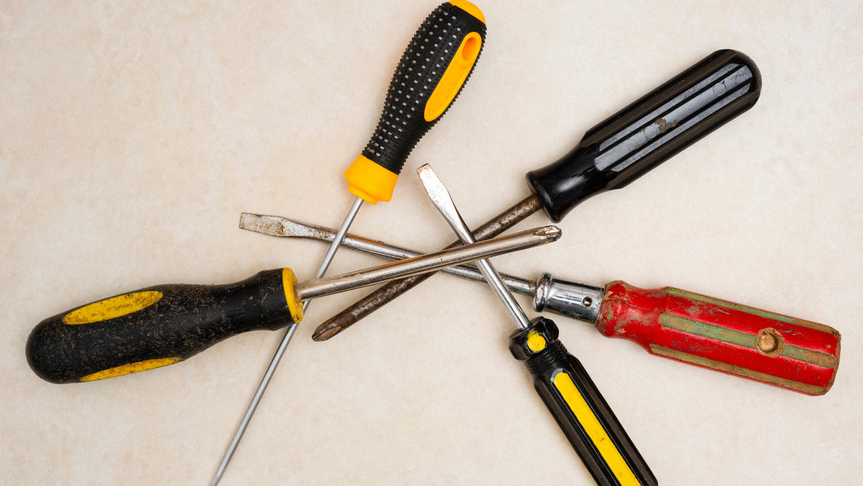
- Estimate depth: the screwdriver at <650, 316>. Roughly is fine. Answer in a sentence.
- Relative to the camera, the screwdriver at <650, 316> sits at a depth of 233 millimetres.
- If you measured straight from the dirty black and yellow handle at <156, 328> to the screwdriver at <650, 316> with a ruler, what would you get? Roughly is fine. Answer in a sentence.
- The distance from the dirty black and yellow handle at <156, 328> to the screwdriver at <650, 316> is 179 millimetres.
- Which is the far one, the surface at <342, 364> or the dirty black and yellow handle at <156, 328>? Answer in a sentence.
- Comparing how far the surface at <342, 364> and the dirty black and yellow handle at <156, 328> are from the camera, the farther is the surface at <342, 364>.
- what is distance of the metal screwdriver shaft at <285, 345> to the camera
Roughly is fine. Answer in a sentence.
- The scene depth at the metal screwdriver shaft at <285, 345> is 250 millimetres.
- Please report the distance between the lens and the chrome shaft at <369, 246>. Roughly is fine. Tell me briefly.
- The depth of the chrome shaft at <369, 246> is 249 millimetres.
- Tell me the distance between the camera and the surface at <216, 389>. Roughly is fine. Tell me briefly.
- The depth of the surface at <216, 389> is 261 millimetres.
